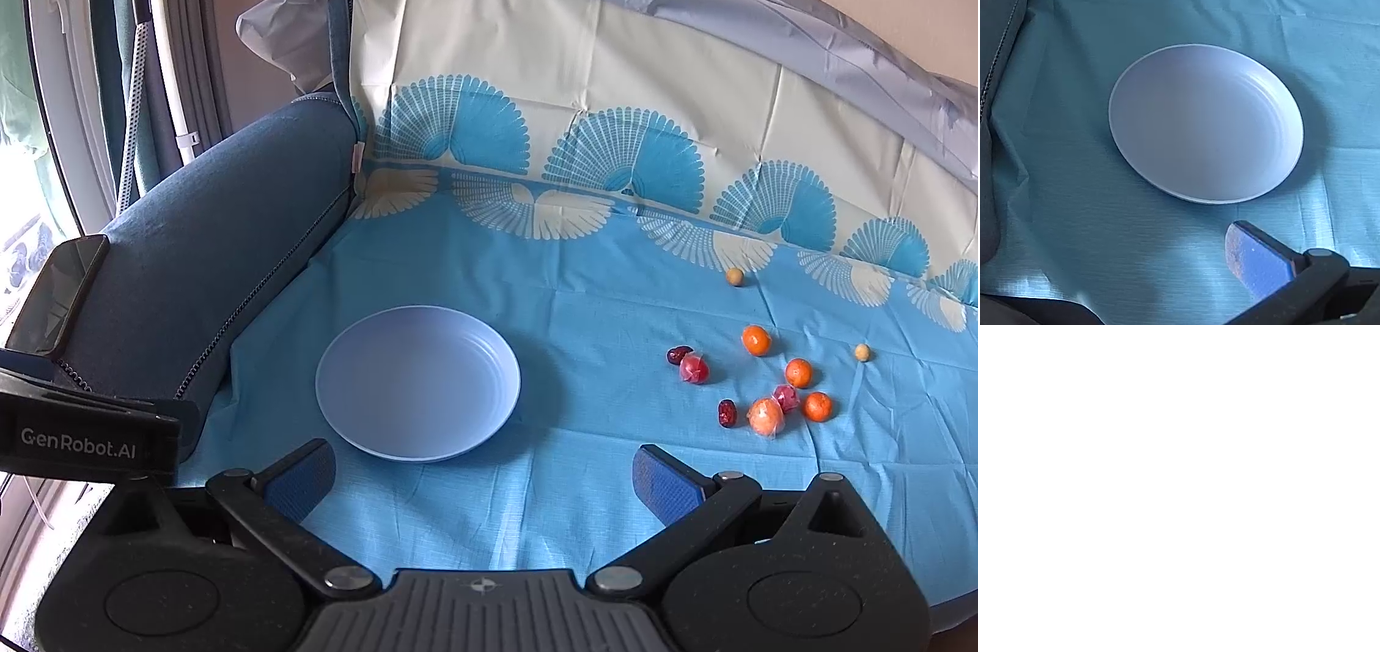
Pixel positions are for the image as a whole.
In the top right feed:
Input: At what distance from the camera does the spot at pixel (1240, 97) appear?
Output: 47.0 cm
Input: Kindly provide the distance between the spot at pixel (1352, 103) and the spot at pixel (1240, 97).
Output: 14.6 cm
Input: What depth would a depth sensor at the camera report for the spot at pixel (1294, 193)?
Output: 42.0 cm
Input: Which lies at a shorter distance from the camera: the spot at pixel (1293, 243) or the spot at pixel (1358, 158)?
Output: the spot at pixel (1293, 243)
